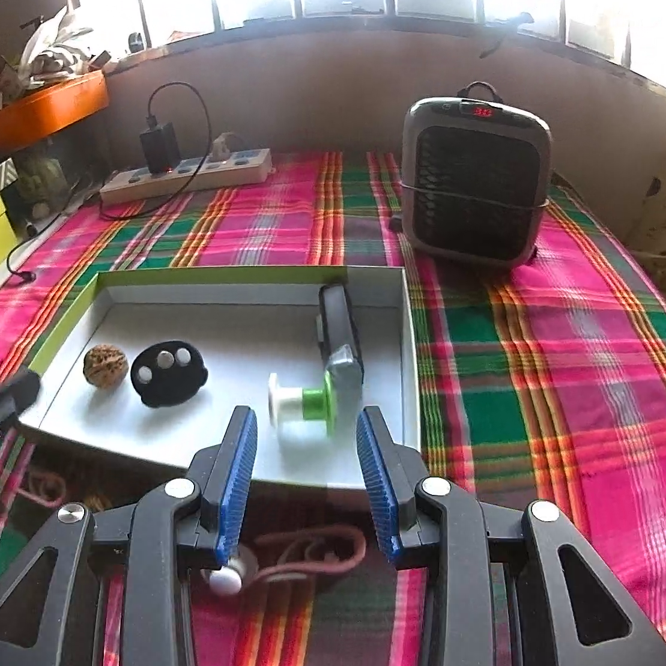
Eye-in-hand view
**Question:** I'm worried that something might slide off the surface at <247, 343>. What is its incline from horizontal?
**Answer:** 2°

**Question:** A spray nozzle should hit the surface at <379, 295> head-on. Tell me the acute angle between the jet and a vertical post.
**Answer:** 88°

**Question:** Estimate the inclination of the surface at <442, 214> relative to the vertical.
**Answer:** 5°

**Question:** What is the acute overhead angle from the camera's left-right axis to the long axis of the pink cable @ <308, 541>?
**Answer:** 7°

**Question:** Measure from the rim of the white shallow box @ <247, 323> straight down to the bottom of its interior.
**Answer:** 31mm

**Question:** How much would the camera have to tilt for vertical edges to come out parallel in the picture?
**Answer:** 46°

